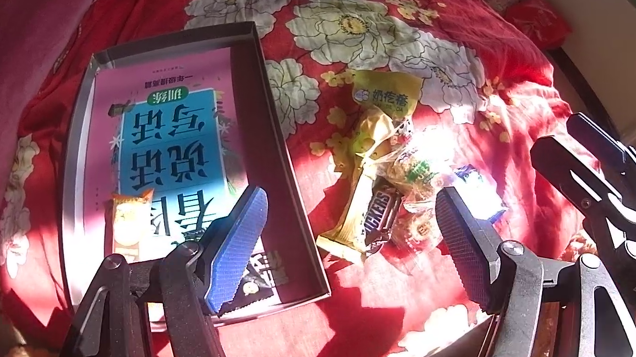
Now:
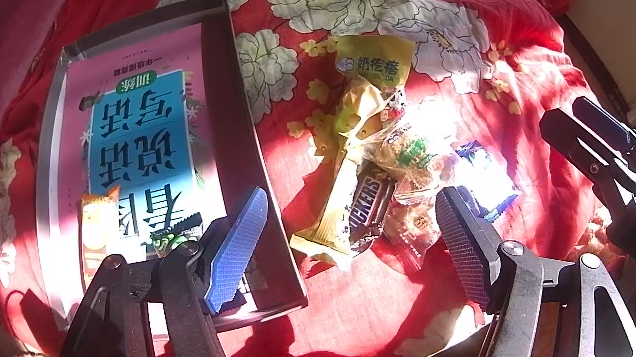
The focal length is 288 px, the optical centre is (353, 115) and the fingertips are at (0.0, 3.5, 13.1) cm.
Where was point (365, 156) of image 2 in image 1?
[379, 173]
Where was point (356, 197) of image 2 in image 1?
[370, 207]
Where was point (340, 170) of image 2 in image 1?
[358, 184]
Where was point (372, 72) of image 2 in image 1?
[385, 103]
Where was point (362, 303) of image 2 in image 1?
[372, 298]
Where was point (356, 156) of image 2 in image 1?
[371, 173]
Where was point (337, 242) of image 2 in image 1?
[355, 242]
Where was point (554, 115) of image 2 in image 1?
[546, 144]
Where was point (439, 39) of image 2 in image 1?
[441, 75]
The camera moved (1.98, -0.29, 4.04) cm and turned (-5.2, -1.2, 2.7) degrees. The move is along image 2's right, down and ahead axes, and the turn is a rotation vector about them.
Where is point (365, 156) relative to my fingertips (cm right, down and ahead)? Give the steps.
Match in image 1: (379, 173)
Lens distortion: small
Without the rotation = (379, 173) rotated by (5.2, 1.2, -2.7) degrees = (387, 145)
Parallax in x = 387 - 365 = 22 px
Pixels from centre = 387 - 353 = 34 px
Depth = (focal length × move right - pixels from centre × move ahead) / parallax = (288 × 1.98 - 34 × 4.04) / 22 = (570.24 - 137.36) / 22 = 432.88 / 22 = 19.7 cm
Right of the camera = (x - centre x) × depth / focal length = (365 - 353) × 19.7 / 288 = 0.8 cm
Down from the camera = (y - centre y) × depth / focal length = (156 - 115) × 19.7 / 288 = 2.8 cm
Offset = (right, down, depth) - fingertips = (0.8, 2.8, 19.7) - (0.0, 3.5, 13.1) = (0.8, -0.7, 6.6) cm
Between the fingers? no
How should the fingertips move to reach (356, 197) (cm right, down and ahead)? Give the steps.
Match in image 1: (370, 207)
Lens distortion: small
Without the rotation = (370, 207) rotated by (5.2, 1.2, -2.7) degrees = (379, 178)
Parallax in x = 379 - 356 = 23 px
Pixels from centre = 379 - 353 = 26 px
Depth = (focal length × move right - pixels from centre × move ahead) / parallax = (288 × 1.98 - 26 × 4.04) / 23 = (570.24 - 105.04) / 23 = 465.2 / 23 = 20.2 cm
Right of the camera = (x - centre x) × depth / focal length = (356 - 353) × 20.2 / 288 = 0.2 cm
Down from the camera = (y - centre y) × depth / focal length = (197 - 115) × 20.2 / 288 = 5.8 cm
Offset = (right, down, depth) - fingertips = (0.2, 5.8, 20.2) - (0.0, 3.5, 13.1) = (0.2, 2.3, 7.1) cm
Between the fingers? no
